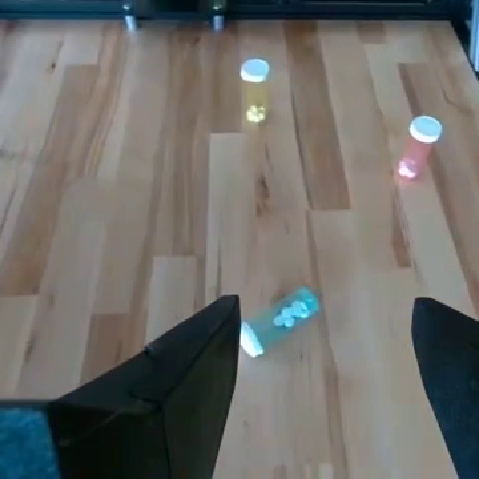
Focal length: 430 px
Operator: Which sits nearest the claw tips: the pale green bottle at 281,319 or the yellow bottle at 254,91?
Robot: It's the pale green bottle that's closer.
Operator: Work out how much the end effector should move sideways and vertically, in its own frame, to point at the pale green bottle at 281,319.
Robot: It's 22mm left and 112mm down.
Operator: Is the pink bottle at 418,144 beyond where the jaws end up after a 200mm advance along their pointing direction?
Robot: Yep.
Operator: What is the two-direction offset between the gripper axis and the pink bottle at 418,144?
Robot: 98mm right and 7mm up, then it's aligned.
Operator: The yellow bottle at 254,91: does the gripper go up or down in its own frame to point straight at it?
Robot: Move the gripper up.
